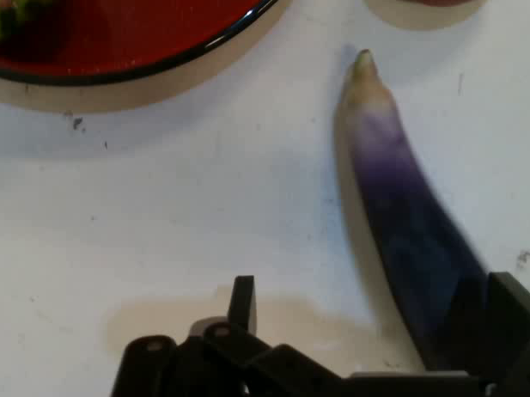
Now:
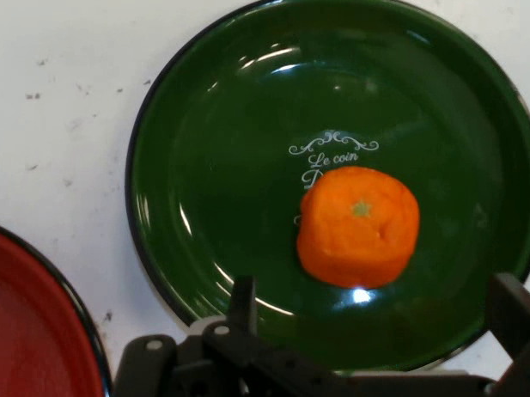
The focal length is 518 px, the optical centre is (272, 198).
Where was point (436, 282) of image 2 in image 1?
out of view
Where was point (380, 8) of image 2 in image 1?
out of view
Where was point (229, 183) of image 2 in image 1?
out of view
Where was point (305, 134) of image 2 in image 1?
out of view
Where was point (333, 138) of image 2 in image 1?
out of view
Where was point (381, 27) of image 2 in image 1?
out of view
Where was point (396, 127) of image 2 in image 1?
out of view
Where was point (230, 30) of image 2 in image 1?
out of view
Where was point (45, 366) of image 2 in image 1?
out of view
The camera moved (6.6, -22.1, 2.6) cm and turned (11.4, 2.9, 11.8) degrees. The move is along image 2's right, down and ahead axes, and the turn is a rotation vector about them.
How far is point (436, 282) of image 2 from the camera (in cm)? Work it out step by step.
Same point in image 1: out of view, so can't triangulate
Depth: about 28.4 cm
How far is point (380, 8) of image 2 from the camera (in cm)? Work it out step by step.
Same point in image 1: out of view, so can't triangulate
Depth: about 31.9 cm
